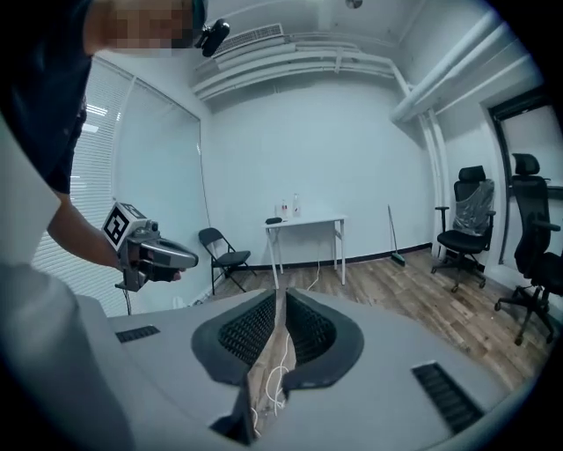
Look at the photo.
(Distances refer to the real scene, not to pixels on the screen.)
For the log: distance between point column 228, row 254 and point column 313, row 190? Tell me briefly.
Around 1.43 meters.

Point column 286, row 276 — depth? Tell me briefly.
Maybe 1.74 meters.

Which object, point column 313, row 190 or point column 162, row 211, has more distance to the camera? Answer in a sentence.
Point column 313, row 190 lies farther out.

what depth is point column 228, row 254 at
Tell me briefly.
Roughly 1.71 meters from the viewpoint.

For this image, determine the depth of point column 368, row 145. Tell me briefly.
Maybe 1.49 meters.

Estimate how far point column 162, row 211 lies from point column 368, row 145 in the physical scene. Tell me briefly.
Best guess: 2.61 meters.

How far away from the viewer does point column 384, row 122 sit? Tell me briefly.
1.38 meters from the camera.

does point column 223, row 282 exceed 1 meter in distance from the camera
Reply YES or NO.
YES.

